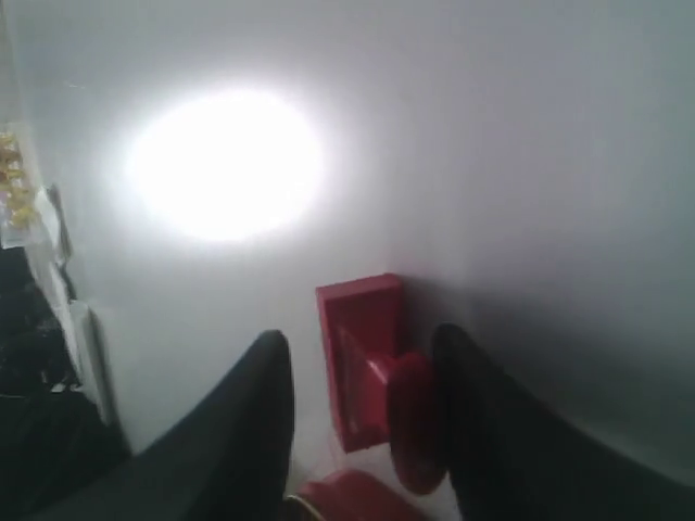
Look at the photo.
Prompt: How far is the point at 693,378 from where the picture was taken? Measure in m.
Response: approx. 0.085 meters

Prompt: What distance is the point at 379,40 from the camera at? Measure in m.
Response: approx. 0.133 meters

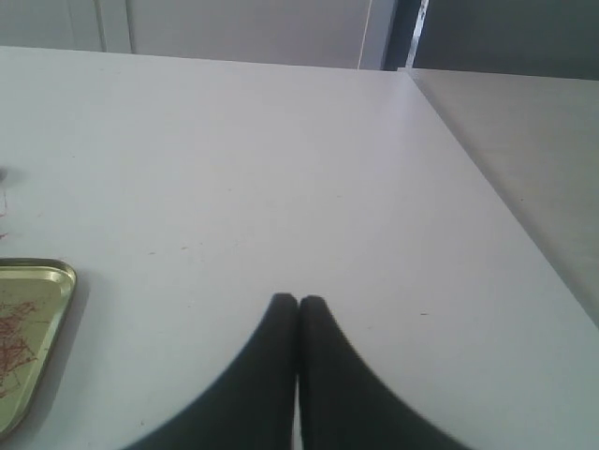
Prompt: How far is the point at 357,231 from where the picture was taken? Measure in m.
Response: approx. 0.410 meters

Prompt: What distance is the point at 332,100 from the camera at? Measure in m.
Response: approx. 0.627 meters

